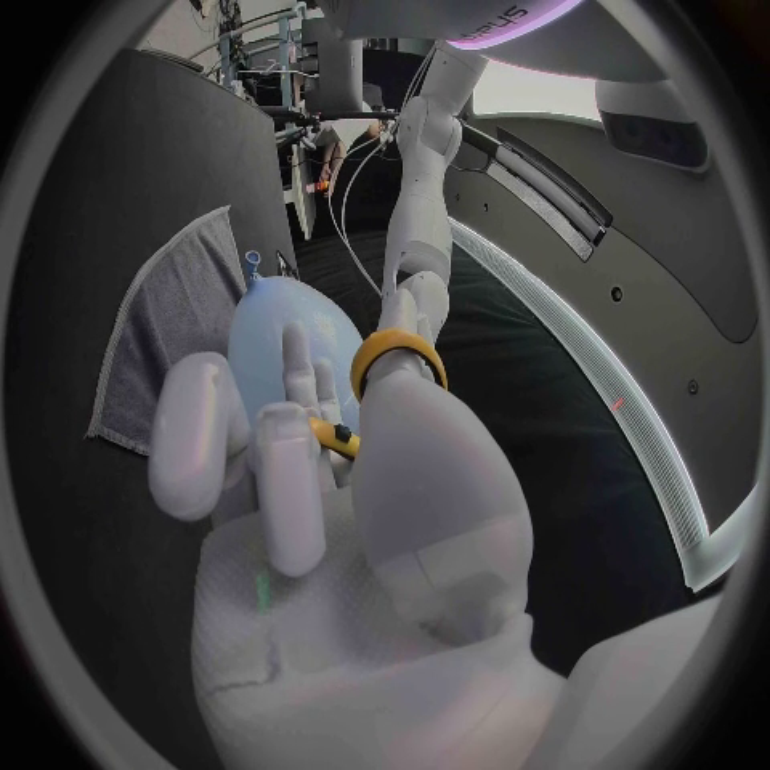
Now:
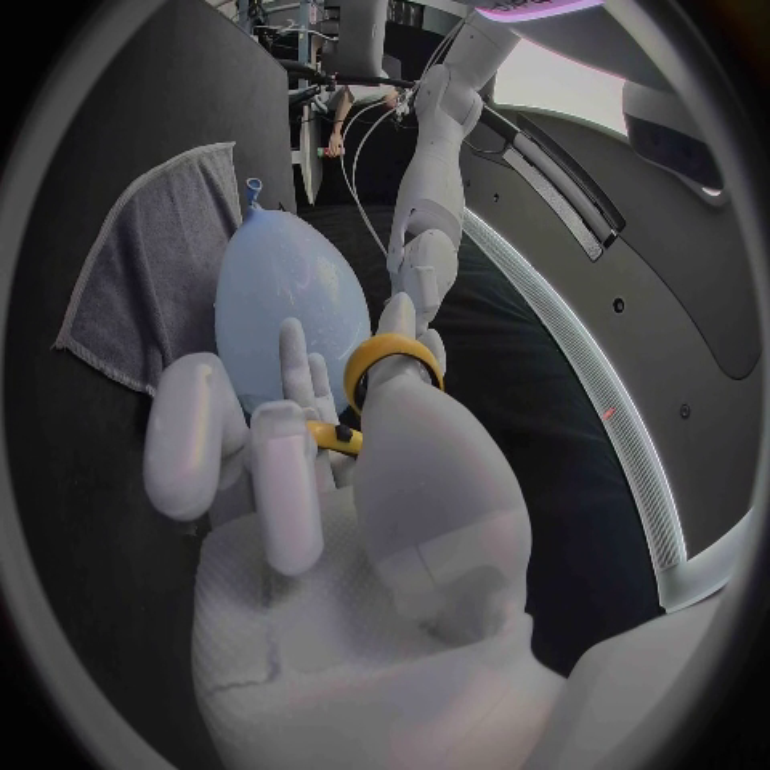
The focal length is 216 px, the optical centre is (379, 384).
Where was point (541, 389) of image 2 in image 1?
[547, 390]
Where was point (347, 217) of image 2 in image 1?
[342, 251]
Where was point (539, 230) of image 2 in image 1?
[530, 232]
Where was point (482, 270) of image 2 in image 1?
[478, 281]
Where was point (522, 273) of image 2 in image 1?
[518, 278]
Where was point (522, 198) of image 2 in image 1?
[510, 203]
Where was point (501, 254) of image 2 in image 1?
[496, 262]
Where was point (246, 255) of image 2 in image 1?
[252, 324]
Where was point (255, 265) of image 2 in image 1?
[262, 333]
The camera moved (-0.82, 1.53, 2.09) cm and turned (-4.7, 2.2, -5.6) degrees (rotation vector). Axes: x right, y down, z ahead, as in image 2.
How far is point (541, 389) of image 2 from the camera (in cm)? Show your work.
Same point in image 1: (547, 390)
Lens distortion: too large to triangulate
Estimated depth ≈ 104.5 cm
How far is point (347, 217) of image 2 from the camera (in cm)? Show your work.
Same point in image 1: (342, 251)
Lens distortion: too large to triangulate
Estimated depth ≈ 205.4 cm
